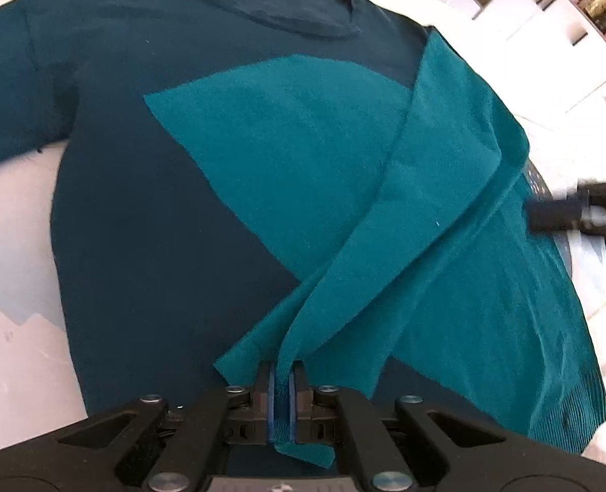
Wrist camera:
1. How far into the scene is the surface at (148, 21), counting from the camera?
roughly 22.7 centimeters
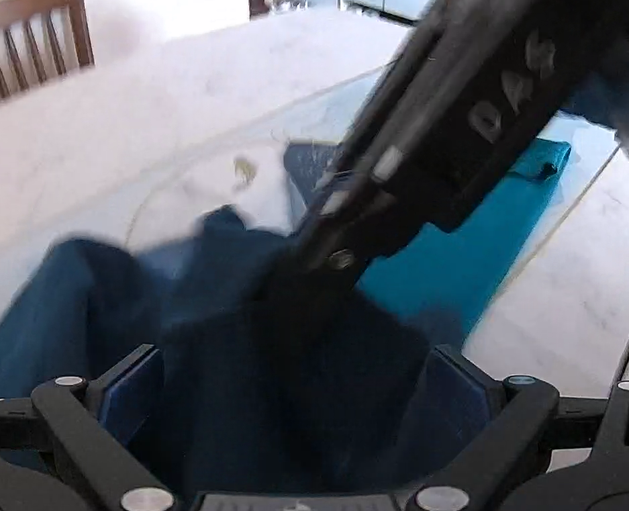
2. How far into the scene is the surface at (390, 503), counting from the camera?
roughly 6.4 centimeters
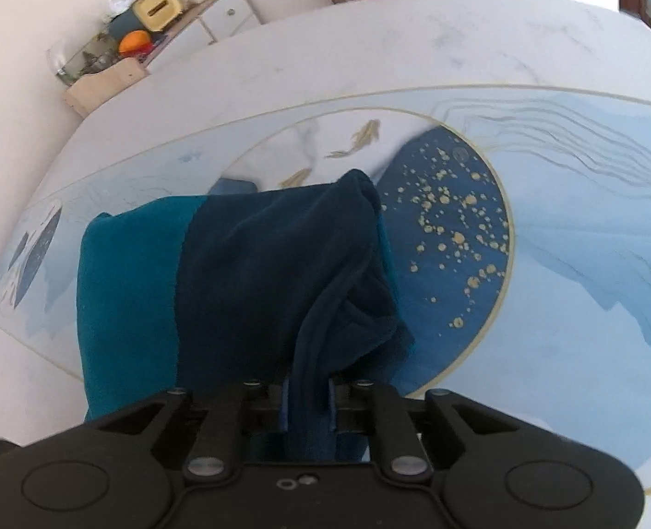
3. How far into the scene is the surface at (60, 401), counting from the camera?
roughly 24.7 centimeters
